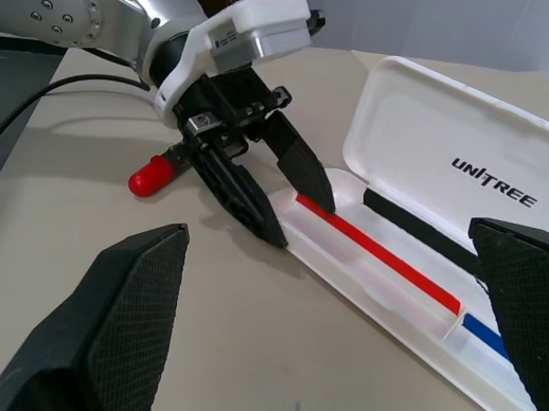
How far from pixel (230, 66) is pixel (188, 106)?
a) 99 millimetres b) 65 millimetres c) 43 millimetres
c)

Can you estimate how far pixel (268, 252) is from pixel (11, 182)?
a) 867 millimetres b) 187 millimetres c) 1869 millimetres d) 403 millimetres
b)

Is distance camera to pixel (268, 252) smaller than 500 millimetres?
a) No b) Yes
b)

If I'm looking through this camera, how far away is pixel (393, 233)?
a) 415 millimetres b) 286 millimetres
b)

